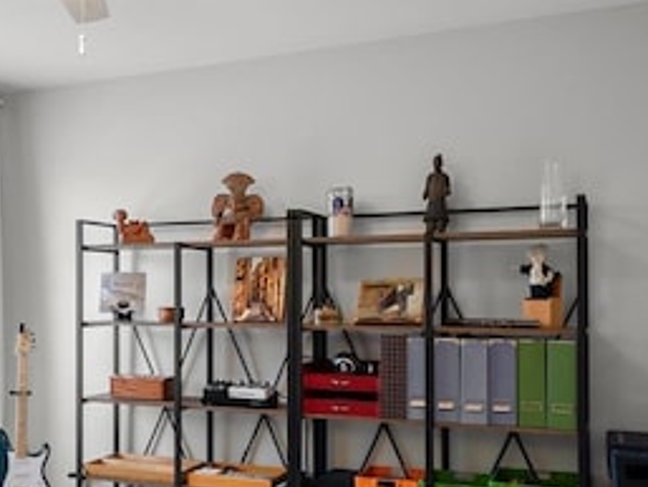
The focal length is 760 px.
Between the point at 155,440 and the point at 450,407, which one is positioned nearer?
the point at 450,407

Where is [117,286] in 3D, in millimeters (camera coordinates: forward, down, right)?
(3983, 235, -1113)

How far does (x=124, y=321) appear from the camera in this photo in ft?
12.9

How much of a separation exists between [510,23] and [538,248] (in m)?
1.05

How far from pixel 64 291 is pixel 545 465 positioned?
108 inches

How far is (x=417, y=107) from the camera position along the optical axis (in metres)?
3.80

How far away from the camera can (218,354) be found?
3.99m

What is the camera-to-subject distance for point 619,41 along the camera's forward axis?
11.6ft

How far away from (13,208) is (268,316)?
1876 mm

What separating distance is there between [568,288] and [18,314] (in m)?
3.04

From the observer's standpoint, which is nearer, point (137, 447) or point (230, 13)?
point (230, 13)

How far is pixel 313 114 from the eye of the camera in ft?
13.0

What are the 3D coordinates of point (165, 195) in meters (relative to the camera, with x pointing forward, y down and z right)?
(4.21, -0.25, -0.89)

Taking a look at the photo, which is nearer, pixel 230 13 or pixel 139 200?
pixel 230 13

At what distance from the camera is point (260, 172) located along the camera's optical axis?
13.2ft

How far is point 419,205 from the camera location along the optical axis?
12.3 ft

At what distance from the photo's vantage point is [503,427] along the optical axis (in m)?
3.17

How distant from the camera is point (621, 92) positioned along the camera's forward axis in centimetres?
350

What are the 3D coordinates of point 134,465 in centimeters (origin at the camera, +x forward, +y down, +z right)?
(377, 115, -98)

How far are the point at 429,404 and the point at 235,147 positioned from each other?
5.66 ft

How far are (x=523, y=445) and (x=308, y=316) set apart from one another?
113 cm
